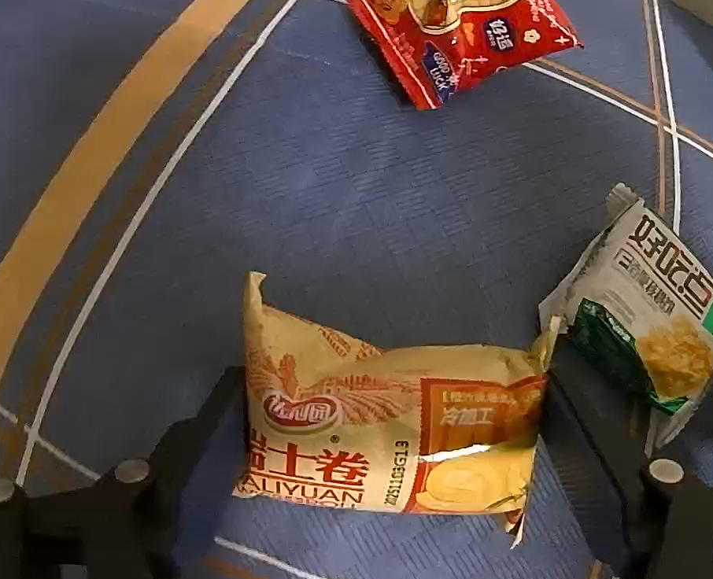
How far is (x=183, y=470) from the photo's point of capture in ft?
0.261

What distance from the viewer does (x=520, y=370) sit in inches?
4.30

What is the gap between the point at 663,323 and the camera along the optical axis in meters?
0.137

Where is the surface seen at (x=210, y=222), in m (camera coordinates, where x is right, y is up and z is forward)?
(-0.050, 0.022, 0.159)

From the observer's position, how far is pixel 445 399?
105 millimetres

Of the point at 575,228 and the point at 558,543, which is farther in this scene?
the point at 575,228

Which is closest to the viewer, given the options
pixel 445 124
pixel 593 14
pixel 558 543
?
pixel 558 543

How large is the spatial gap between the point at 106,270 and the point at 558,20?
197 millimetres

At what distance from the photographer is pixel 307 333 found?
0.110 meters

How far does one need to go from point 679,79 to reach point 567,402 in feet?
0.774

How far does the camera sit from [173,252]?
0.154 meters

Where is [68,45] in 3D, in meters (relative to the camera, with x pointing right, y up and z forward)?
(-0.141, 0.112, 0.180)

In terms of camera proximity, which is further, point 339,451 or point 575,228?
point 575,228

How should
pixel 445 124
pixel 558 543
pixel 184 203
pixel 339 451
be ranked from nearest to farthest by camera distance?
pixel 339 451, pixel 558 543, pixel 184 203, pixel 445 124

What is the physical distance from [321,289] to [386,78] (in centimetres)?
9.7

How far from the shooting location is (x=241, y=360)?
0.145 metres

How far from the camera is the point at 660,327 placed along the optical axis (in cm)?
13.6

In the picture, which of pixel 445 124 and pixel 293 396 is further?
pixel 445 124

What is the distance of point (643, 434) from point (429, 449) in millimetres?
99

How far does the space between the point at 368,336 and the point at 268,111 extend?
95 millimetres

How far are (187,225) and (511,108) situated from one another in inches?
5.49

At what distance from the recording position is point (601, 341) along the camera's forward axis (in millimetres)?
143

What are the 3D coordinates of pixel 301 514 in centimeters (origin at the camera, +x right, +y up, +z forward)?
(-1.7, -6.7, 13.1)
